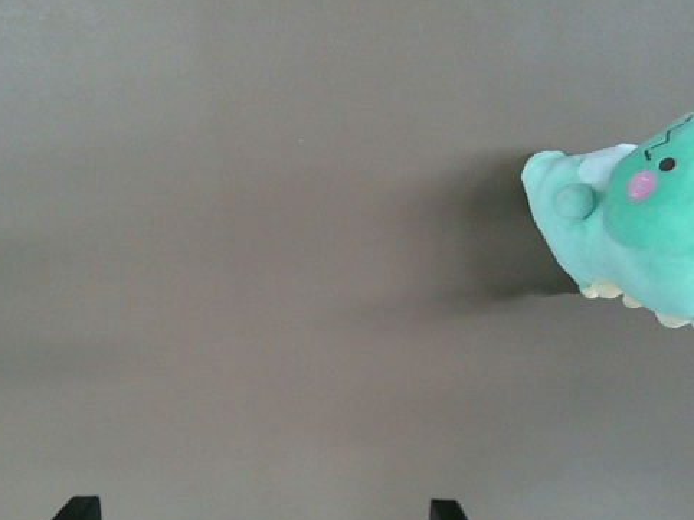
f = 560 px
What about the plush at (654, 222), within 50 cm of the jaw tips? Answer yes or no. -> Yes
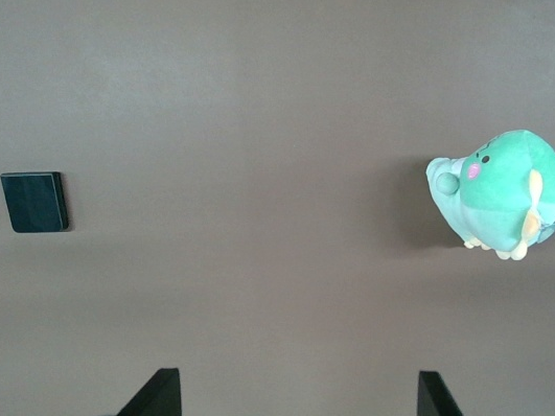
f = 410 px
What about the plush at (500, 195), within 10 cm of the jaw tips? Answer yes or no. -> No
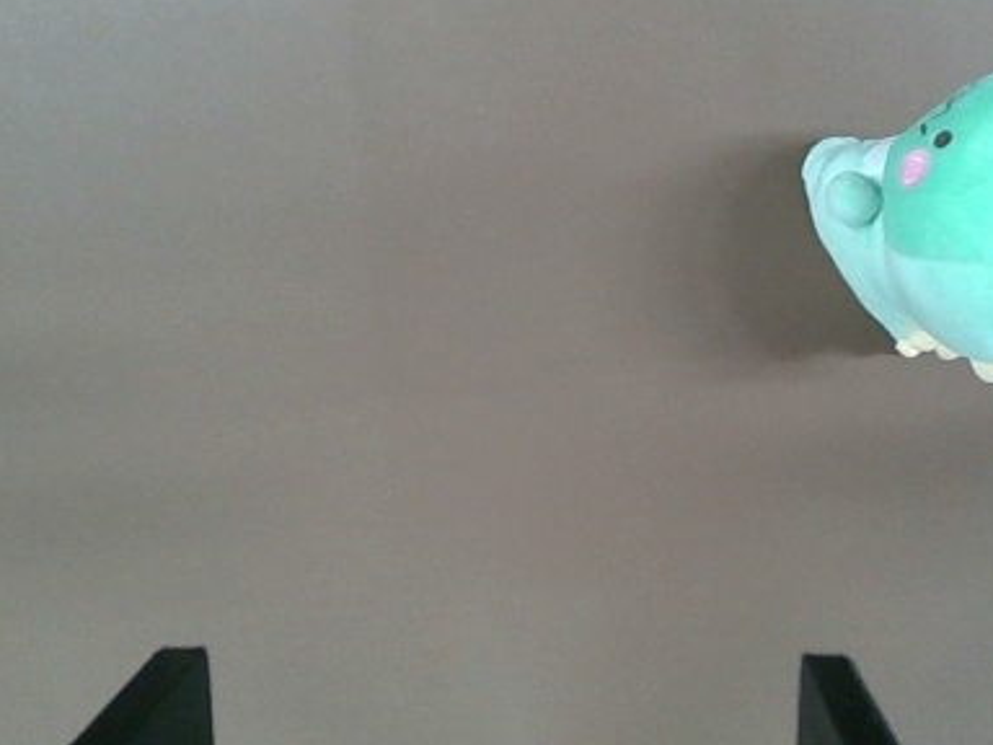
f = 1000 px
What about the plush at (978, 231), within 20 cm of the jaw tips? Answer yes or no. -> No
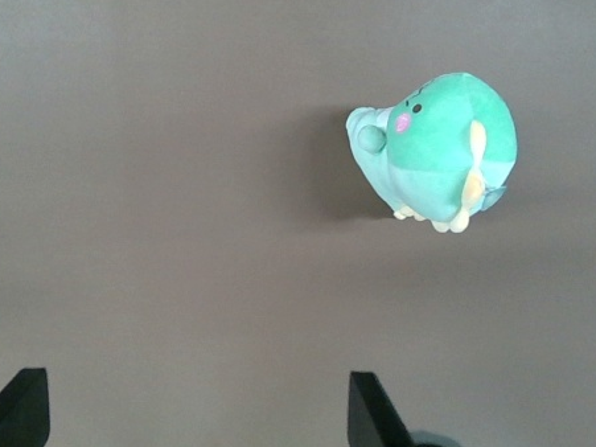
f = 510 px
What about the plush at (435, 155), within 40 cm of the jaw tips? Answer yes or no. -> Yes
